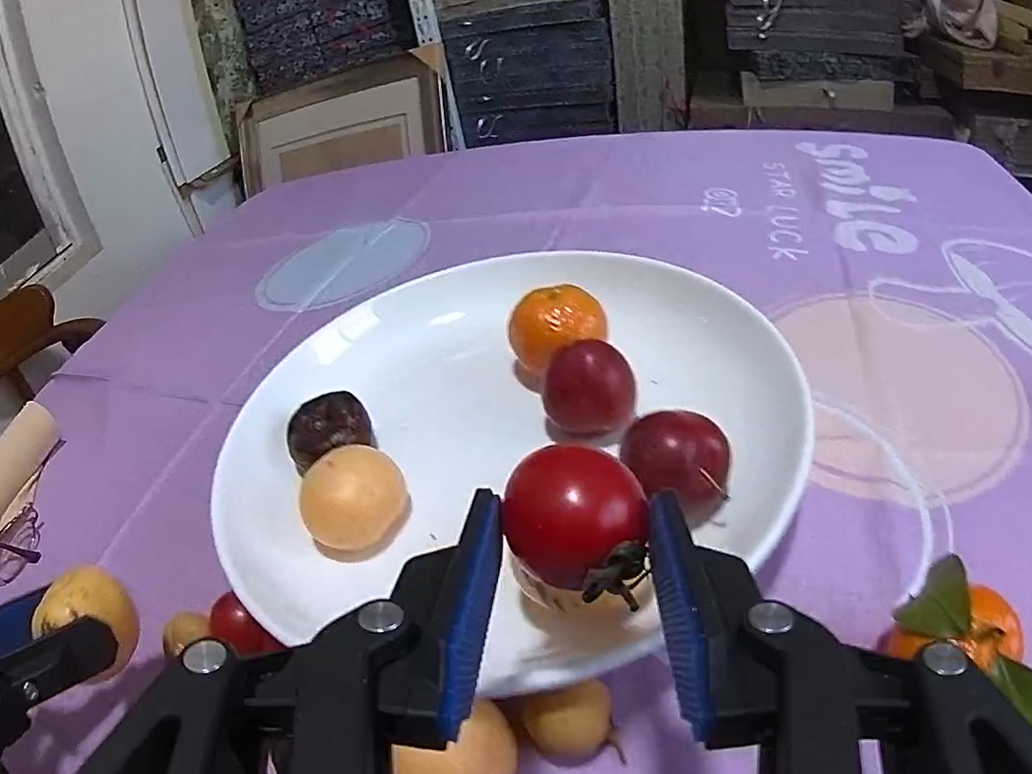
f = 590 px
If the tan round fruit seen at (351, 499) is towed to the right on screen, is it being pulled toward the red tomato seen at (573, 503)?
yes
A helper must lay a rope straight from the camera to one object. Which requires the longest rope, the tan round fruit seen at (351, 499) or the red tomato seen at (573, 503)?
the tan round fruit
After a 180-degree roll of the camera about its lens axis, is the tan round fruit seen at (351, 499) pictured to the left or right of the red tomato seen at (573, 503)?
right
